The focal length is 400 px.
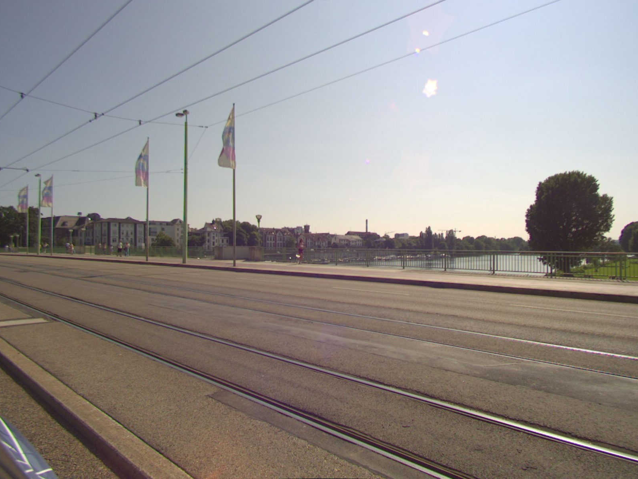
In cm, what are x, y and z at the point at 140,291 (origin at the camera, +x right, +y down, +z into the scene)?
(-528, 150, 1190)

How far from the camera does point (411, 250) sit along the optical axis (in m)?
21.6

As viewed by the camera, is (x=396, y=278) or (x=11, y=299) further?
(x=396, y=278)

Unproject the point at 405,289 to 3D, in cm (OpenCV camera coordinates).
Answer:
(309, 172, 1407)

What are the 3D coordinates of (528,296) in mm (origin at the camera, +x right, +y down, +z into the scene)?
(6519, 1726, 12241)

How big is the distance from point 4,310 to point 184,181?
21.3 meters

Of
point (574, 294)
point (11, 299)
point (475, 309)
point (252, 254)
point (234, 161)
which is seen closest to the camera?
point (475, 309)

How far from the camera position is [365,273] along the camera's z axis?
19.4m

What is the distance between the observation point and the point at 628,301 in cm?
1111

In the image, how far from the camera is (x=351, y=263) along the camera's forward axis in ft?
80.4

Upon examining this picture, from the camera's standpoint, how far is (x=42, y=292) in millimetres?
11860

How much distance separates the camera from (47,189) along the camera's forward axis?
50.6 meters

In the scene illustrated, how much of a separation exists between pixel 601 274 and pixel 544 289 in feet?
17.4

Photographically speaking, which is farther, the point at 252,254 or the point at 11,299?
the point at 252,254

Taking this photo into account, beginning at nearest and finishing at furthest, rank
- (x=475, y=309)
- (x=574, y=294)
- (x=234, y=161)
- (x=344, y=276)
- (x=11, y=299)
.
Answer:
(x=475, y=309), (x=11, y=299), (x=574, y=294), (x=344, y=276), (x=234, y=161)

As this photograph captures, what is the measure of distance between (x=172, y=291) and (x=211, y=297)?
6.40 feet

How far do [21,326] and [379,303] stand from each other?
745 centimetres

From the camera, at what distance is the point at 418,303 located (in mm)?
10079

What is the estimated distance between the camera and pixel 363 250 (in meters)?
23.8

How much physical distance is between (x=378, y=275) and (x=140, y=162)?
23.4 metres

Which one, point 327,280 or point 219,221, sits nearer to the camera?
point 327,280

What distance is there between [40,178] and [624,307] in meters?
64.9

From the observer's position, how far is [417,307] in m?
9.59
